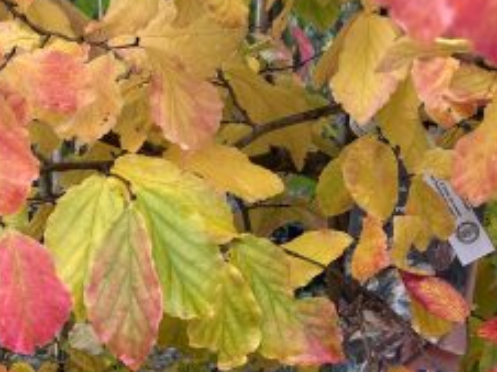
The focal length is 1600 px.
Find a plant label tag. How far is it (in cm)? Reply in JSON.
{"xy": [465, 225], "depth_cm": 106.4}
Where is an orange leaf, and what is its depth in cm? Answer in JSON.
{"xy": [126, 291], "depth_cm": 88.5}
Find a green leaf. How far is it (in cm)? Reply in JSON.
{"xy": [179, 232], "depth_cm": 91.4}
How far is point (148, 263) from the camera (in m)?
0.885
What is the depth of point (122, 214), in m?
0.906
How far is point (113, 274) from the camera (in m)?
0.888
